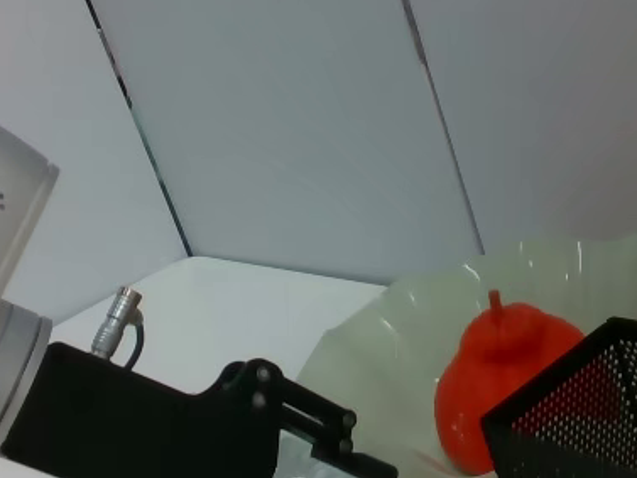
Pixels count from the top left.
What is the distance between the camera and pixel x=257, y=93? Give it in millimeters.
783
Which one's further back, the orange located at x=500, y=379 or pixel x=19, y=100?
pixel x=19, y=100
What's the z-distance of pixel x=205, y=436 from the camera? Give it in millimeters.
363
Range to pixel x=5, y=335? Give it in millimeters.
340
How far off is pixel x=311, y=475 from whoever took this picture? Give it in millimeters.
461
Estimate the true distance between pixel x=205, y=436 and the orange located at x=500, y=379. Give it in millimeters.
166
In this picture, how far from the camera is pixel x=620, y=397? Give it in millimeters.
369
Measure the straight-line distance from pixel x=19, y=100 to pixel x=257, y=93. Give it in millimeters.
242
